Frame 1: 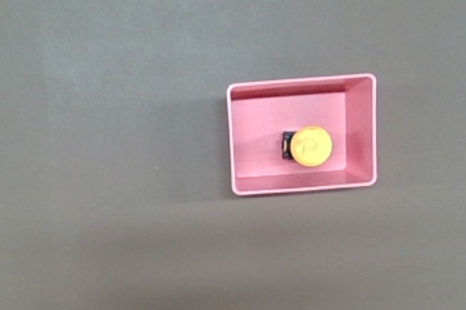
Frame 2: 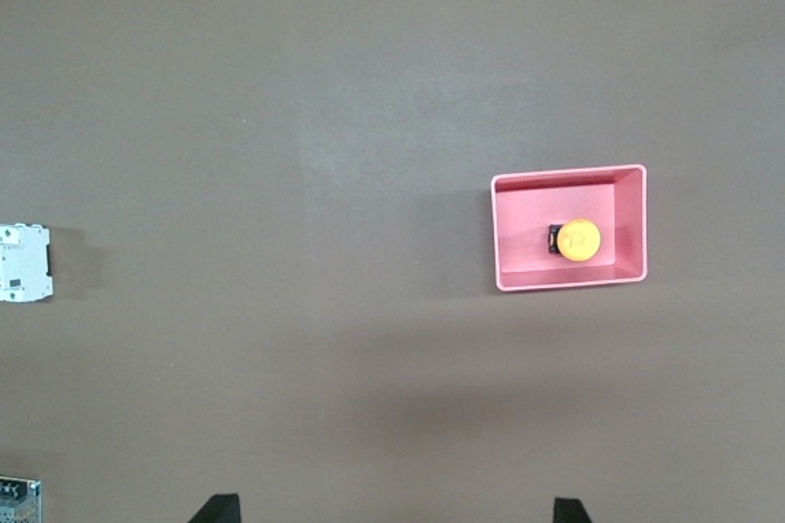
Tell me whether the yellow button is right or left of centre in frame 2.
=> Right.
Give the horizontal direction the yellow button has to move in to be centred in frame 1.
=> Left.
